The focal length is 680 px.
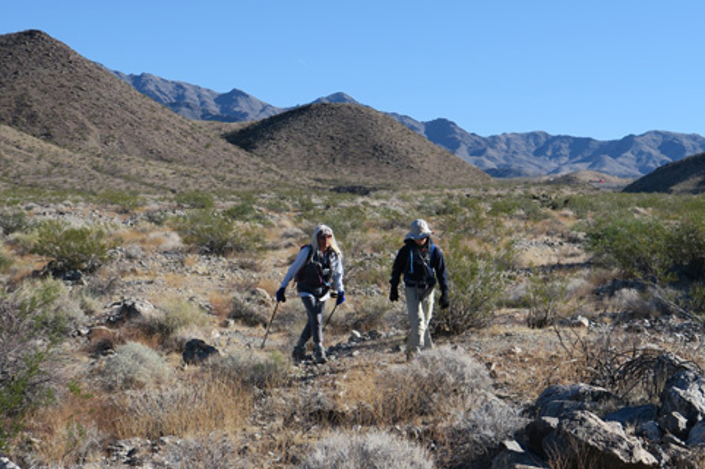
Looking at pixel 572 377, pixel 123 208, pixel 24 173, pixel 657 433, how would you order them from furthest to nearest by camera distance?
pixel 24 173 → pixel 123 208 → pixel 572 377 → pixel 657 433

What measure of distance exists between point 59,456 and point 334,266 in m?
3.99

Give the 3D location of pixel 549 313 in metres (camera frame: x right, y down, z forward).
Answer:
(2.97, 1.19, 9.94)

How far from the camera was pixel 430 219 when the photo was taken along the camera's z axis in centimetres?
2732

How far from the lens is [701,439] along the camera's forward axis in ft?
15.2

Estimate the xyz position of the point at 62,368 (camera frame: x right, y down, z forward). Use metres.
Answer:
(-2.89, 1.36, 7.05)

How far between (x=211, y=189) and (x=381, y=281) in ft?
130

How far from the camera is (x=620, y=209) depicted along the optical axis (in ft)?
101

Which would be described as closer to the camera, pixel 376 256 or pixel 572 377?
pixel 572 377

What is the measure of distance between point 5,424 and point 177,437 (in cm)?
131

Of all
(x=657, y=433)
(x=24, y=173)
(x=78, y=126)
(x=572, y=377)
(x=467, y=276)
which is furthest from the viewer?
(x=78, y=126)

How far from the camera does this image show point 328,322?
10.1 m

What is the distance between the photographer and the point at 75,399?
677 centimetres

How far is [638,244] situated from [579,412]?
24.0 feet

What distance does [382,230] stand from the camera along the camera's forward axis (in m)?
23.0

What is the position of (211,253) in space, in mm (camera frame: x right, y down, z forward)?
(-3534, 507, 17592)

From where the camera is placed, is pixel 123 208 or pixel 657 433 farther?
pixel 123 208

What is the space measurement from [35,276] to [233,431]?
9.81m

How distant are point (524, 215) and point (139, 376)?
24.2 meters

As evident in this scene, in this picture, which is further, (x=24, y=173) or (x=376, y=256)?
(x=24, y=173)

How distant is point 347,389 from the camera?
680 cm

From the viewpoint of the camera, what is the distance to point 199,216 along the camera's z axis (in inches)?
805

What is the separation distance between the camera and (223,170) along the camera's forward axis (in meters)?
70.6
